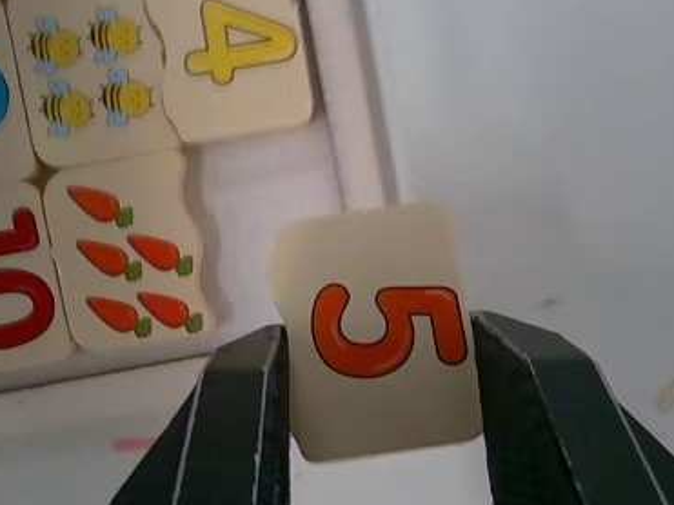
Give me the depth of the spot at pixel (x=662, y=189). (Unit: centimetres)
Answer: That's 14.1 cm.
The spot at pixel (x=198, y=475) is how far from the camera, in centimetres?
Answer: That's 6.6 cm.
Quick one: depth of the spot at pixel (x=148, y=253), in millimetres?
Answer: The camera is 136 mm from the spot at pixel (x=148, y=253).
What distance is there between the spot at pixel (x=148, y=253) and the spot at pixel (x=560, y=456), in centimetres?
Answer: 9.2 cm
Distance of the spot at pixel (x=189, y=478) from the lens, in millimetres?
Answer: Maybe 66 mm.
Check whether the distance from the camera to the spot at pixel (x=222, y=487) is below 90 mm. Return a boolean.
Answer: true
